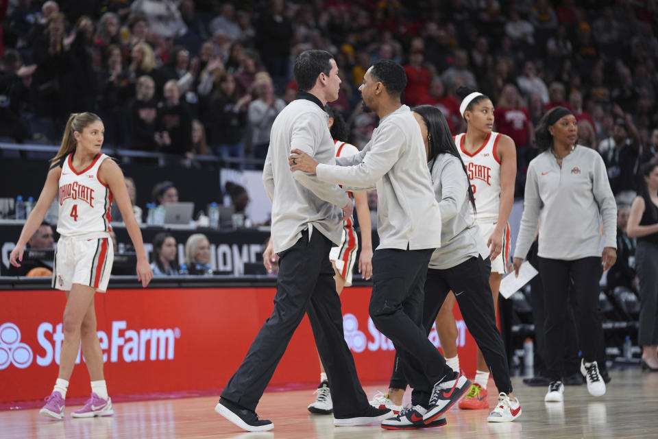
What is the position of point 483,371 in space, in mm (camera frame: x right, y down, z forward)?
(1087, 1068, 12133)

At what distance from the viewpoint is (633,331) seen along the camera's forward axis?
69.9 feet

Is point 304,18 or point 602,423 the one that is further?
point 304,18

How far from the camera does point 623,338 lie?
2136 cm

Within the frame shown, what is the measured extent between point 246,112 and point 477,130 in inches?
535

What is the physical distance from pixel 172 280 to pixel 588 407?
4.75m

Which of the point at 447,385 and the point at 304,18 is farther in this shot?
the point at 304,18

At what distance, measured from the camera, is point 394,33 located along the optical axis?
3650 cm

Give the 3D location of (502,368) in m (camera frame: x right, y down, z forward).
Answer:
(1.02, 0.87, 10.12)

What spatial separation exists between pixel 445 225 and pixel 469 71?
2441cm

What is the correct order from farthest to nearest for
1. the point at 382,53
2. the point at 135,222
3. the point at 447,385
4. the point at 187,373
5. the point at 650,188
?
the point at 382,53 > the point at 650,188 > the point at 187,373 > the point at 135,222 > the point at 447,385

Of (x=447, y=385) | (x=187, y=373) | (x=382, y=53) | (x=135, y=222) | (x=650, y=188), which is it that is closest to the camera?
(x=447, y=385)

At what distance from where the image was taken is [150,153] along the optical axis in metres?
22.6

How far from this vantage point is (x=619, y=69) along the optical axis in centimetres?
3744

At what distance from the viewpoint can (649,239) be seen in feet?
60.8

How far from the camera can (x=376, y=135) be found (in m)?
9.24

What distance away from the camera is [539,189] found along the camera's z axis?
13.6 metres

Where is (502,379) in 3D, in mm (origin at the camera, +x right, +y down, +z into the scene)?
(1016, 939, 10125)

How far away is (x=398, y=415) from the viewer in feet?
31.3

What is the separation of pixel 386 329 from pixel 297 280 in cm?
59

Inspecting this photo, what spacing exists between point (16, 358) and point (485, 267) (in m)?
4.59

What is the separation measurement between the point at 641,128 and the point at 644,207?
51.8ft

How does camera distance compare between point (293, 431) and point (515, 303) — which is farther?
point (515, 303)
